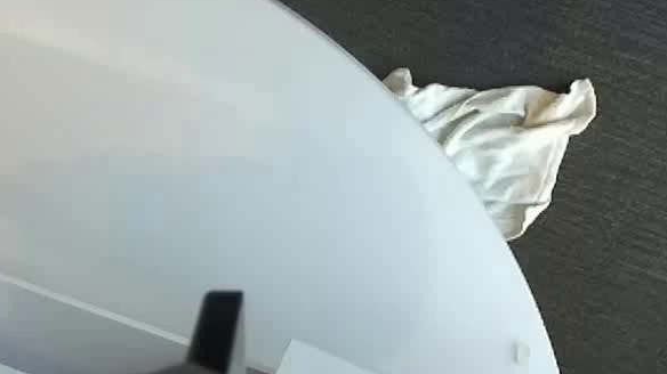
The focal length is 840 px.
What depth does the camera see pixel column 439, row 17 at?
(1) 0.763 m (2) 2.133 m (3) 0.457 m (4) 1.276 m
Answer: 4
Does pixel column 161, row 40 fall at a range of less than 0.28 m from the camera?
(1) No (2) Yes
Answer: 1
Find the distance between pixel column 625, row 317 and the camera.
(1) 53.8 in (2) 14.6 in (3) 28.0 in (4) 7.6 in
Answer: 1
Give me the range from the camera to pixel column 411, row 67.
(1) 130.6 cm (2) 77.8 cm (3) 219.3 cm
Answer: 1
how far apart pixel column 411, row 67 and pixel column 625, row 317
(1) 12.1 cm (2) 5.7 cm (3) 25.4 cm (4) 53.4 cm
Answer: 4
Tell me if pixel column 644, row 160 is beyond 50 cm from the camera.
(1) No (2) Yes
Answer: 2
